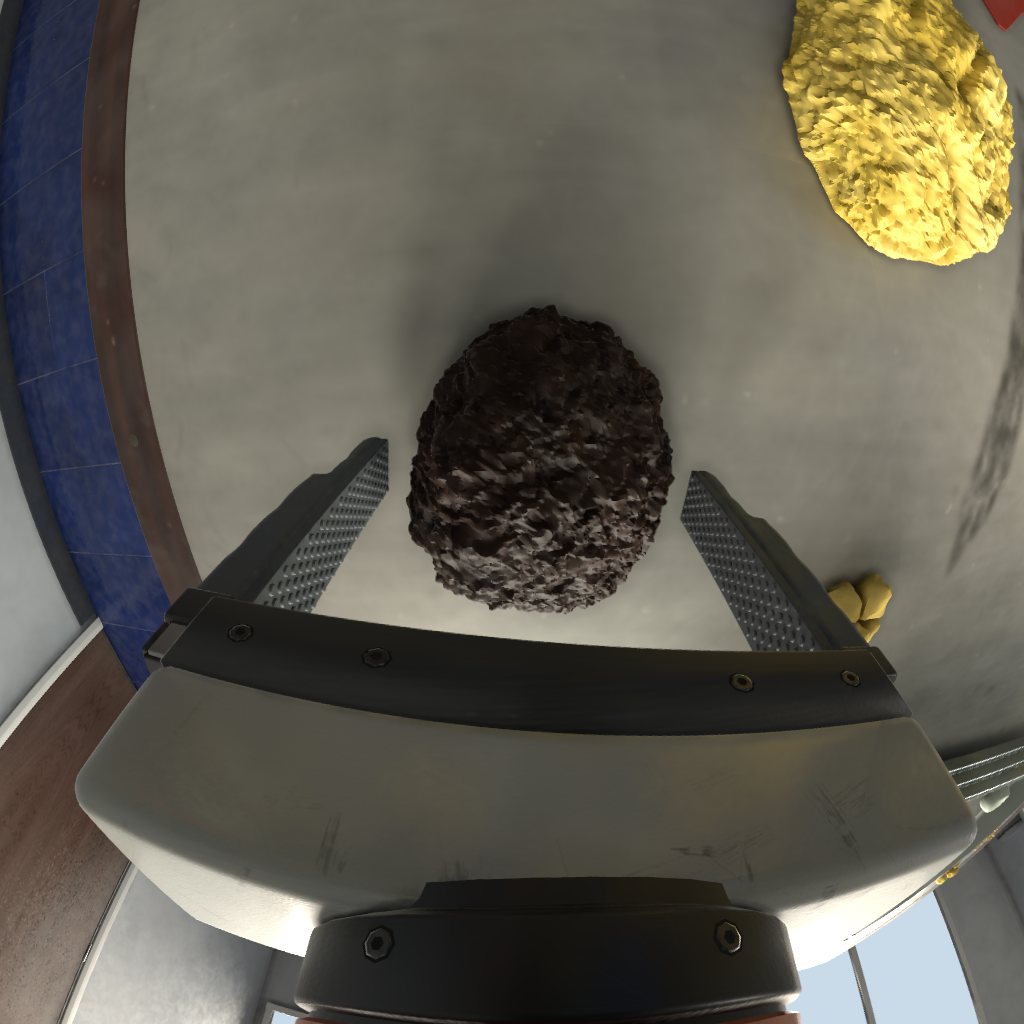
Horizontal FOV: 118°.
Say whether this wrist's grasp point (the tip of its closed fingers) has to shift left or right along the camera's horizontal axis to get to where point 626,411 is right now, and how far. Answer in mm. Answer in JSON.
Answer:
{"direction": "right", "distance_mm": 31}

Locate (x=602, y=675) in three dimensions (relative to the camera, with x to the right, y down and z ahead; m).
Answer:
(0.014, 0.025, 0.073)

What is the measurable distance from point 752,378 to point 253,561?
209 mm

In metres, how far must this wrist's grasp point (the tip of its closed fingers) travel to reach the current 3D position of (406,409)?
0.07

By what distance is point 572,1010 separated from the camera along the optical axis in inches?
0.94

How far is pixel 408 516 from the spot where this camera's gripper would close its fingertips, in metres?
0.07

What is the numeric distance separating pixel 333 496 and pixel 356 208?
129 millimetres

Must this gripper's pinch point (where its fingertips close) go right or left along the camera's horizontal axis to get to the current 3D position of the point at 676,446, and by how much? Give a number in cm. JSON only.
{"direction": "right", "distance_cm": 6.4}

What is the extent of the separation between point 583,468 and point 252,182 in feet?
0.65

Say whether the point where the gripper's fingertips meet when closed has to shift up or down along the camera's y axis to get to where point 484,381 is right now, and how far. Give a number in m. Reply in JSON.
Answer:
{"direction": "up", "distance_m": 0.029}

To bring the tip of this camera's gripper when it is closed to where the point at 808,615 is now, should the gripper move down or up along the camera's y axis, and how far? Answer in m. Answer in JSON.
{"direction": "down", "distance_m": 0.040}

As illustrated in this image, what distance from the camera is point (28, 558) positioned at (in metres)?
1.04

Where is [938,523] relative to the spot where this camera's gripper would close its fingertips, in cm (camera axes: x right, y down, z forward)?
(25.4, 2.1, 2.1)

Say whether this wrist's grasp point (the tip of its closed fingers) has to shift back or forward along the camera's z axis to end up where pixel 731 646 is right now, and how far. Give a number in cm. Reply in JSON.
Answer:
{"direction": "forward", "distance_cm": 6.3}

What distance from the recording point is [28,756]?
0.90 metres

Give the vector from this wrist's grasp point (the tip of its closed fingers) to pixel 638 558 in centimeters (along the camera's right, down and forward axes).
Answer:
(4.5, 3.5, 0.9)

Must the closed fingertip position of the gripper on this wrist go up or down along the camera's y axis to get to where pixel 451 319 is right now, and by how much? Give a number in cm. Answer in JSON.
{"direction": "up", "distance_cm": 6.8}

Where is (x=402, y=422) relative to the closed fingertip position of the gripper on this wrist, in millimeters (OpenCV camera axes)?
(-62, -27, 12)

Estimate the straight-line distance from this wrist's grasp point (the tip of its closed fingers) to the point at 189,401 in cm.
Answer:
18.6

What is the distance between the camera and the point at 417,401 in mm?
215
